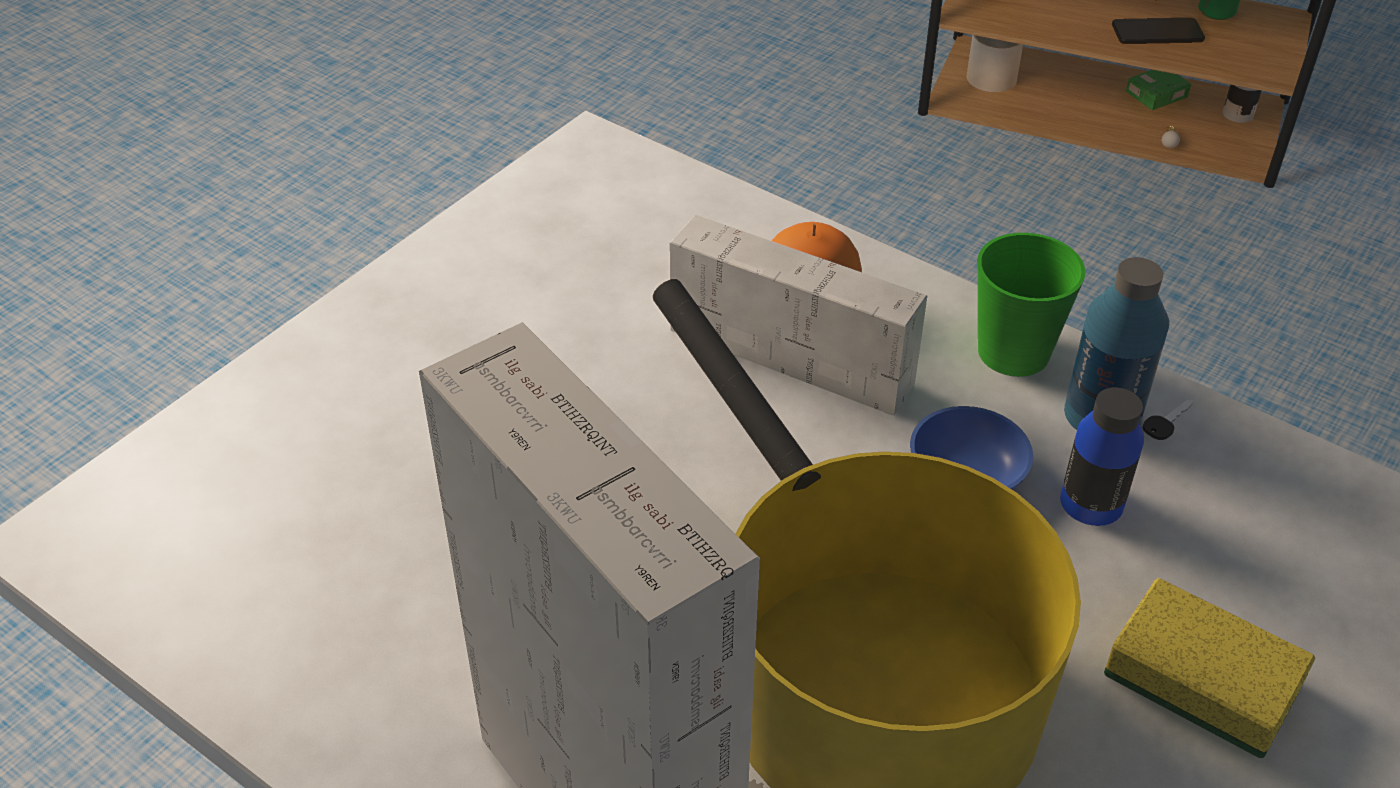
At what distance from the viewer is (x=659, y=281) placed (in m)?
1.226

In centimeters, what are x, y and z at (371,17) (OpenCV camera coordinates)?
(-62.2, -71.3, 288.4)

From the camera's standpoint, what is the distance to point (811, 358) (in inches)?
44.23

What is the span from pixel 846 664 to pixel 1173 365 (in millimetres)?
1403

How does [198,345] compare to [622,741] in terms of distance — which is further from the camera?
[198,345]

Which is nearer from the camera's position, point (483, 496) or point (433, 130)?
point (483, 496)

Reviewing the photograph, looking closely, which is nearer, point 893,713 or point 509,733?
point 509,733

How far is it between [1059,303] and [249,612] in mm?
595

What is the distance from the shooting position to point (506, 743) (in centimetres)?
87.4

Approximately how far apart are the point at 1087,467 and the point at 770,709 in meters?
0.304

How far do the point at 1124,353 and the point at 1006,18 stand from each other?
1637 mm

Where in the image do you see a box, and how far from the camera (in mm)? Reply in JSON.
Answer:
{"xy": [803, 313], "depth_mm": 1098}

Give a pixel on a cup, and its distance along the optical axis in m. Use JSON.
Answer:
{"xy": [1020, 321], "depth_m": 1.100}

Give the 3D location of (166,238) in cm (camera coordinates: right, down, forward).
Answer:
(-84.3, -24.6, 240.7)

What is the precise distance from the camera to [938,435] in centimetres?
109.0

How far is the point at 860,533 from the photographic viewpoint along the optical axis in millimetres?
981

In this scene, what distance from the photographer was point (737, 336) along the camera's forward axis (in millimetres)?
1149

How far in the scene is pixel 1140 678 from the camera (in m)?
0.936

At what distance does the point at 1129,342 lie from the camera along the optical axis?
103.5 centimetres
